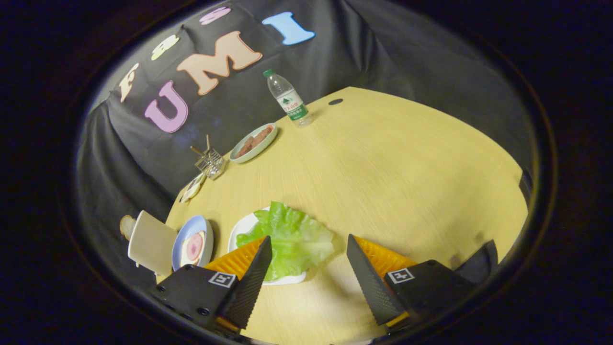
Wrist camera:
[request] how far away is the crinkled pale-green lettuce leaf at pixel x=293, y=235 from the camera in this shot
[centimeters] Just the number.
[reply] 18.1
[request] Pick the nearer of point x=281, y=156 and the white tray at pixel x=241, y=229.
[reply] white tray at pixel x=241, y=229
[request] Tell me the distance from the camera to point x=340, y=204. [centimeters] Just the number.
[reply] 20.9
